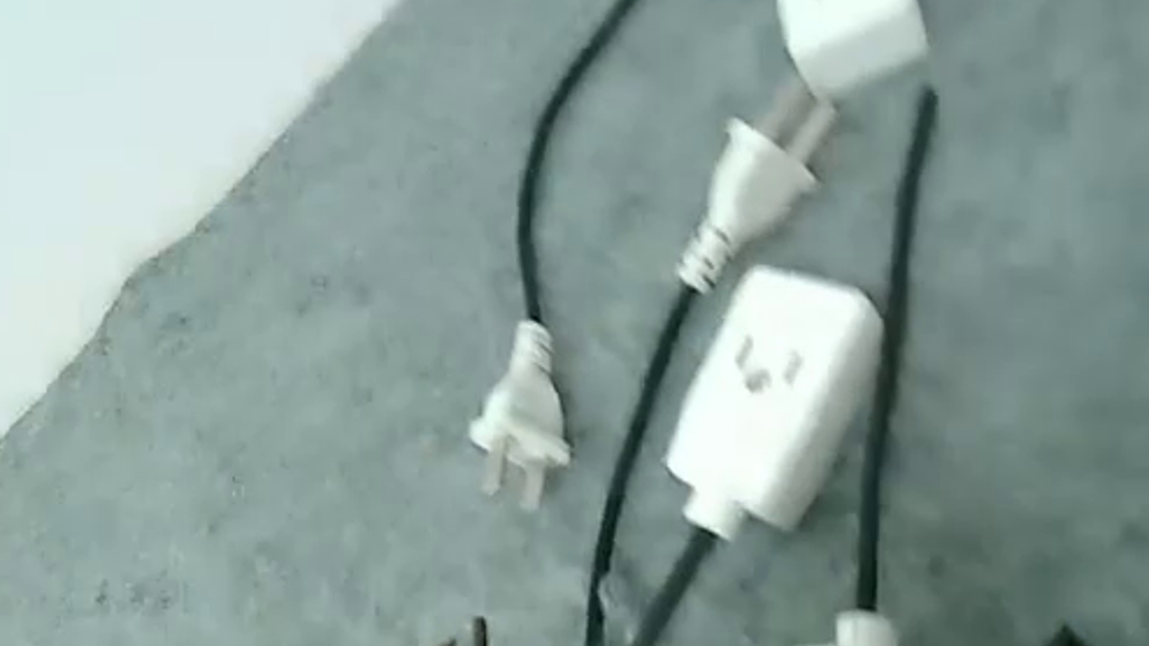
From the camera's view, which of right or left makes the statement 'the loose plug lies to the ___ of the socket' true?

left

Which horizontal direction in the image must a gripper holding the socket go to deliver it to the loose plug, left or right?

left

